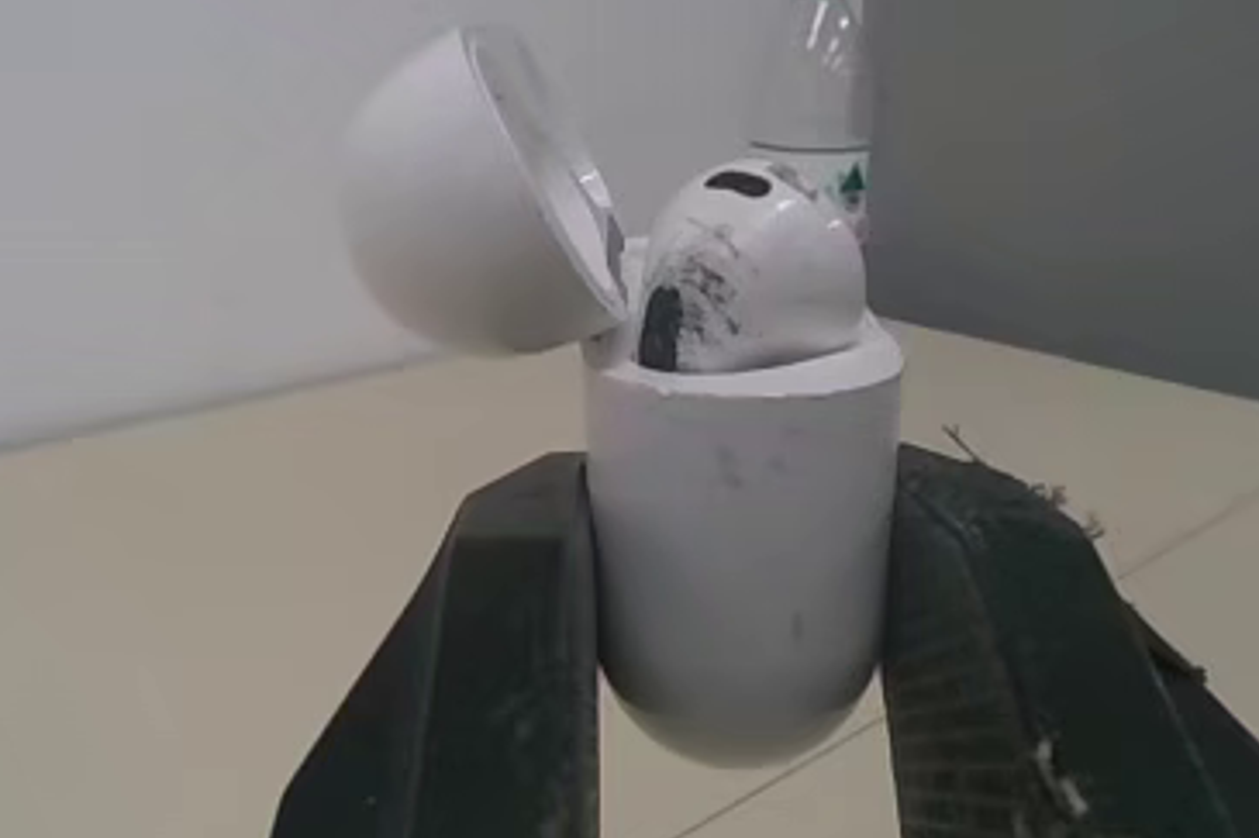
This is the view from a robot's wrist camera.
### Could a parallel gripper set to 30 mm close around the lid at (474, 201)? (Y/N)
Y

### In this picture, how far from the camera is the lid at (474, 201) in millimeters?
77

